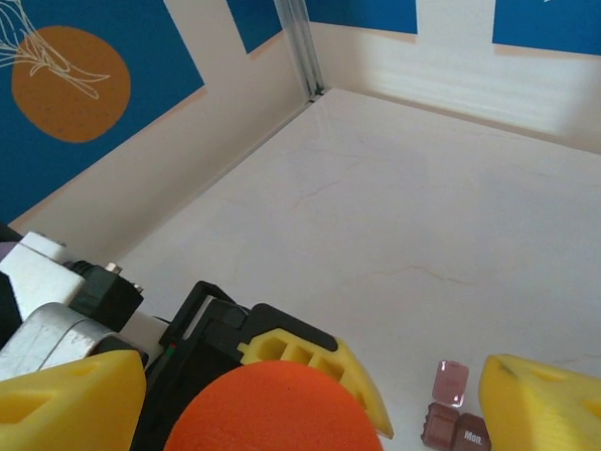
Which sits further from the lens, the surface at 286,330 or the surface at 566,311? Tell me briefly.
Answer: Farther: the surface at 566,311
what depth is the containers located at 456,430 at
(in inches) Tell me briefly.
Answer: Somewhere near 13.8 in.
